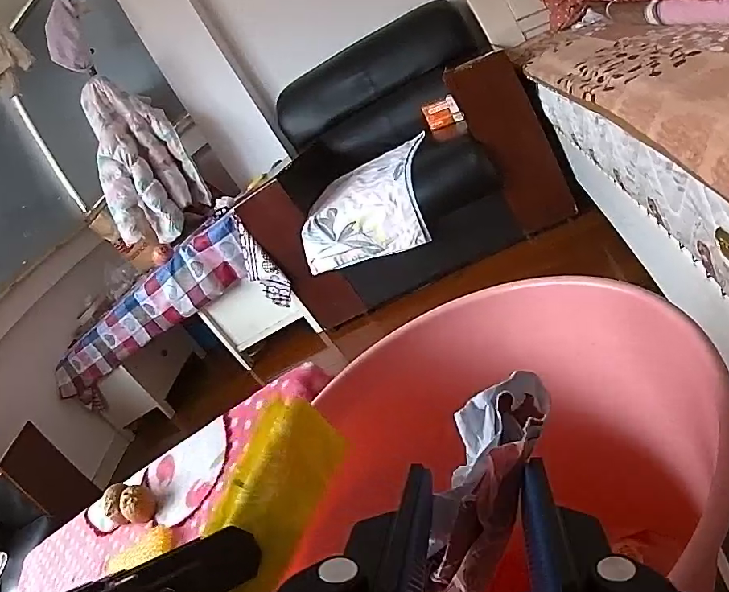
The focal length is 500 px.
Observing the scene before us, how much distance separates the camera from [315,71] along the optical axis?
1.840 meters

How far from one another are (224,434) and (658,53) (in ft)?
2.445

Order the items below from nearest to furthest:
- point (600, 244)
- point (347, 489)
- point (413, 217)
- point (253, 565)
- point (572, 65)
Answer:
point (253, 565) < point (347, 489) < point (572, 65) < point (600, 244) < point (413, 217)

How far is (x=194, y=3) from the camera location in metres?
1.779

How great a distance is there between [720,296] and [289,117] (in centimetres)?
173.6

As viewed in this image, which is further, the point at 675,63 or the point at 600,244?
the point at 600,244

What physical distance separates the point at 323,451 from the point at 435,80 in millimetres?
1674

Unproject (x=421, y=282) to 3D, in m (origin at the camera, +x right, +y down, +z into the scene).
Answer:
(0.171, -0.040, 1.502)

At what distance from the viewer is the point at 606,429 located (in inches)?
10.25

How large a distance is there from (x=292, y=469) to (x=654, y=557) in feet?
0.894

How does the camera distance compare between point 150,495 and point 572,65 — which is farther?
point 572,65

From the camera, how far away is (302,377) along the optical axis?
1.221ft

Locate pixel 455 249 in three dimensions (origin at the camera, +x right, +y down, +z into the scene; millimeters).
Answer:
(262, -136, 1426)

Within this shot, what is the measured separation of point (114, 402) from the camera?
2.078 metres

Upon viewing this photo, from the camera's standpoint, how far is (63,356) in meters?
2.021

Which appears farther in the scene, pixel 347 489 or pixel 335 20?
pixel 335 20

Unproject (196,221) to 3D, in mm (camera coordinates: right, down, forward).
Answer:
(-682, -304, 1906)

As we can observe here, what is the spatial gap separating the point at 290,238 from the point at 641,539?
1341 millimetres

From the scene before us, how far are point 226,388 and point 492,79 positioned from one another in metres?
1.467

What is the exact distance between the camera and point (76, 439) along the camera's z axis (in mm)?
1942

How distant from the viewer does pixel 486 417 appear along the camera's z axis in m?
0.126

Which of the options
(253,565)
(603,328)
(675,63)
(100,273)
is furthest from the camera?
(100,273)

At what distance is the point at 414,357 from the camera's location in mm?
286
